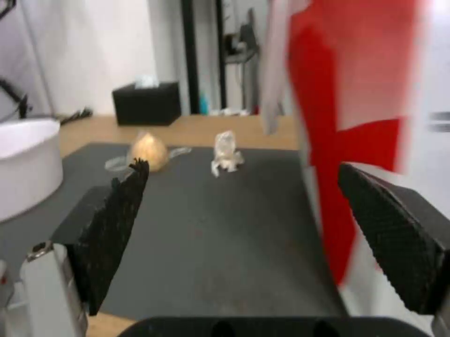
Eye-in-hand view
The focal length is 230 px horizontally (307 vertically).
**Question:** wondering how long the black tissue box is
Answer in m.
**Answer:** around 0.219 m

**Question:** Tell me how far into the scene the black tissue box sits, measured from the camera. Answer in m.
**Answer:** around 0.759 m

